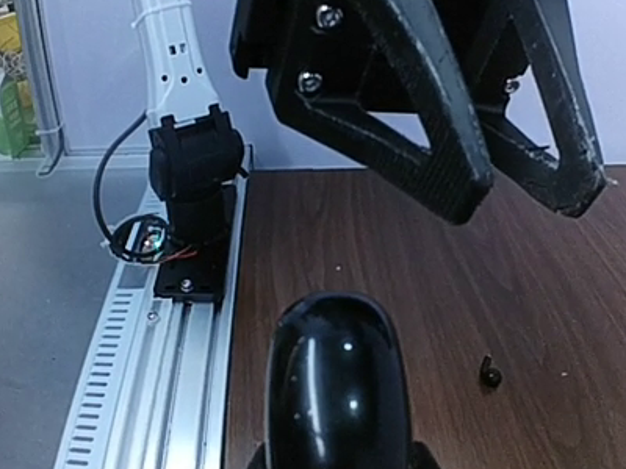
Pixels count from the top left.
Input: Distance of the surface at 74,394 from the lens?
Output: about 40.2 cm
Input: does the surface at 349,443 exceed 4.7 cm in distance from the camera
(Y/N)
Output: Y
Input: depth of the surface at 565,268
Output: about 53.5 cm
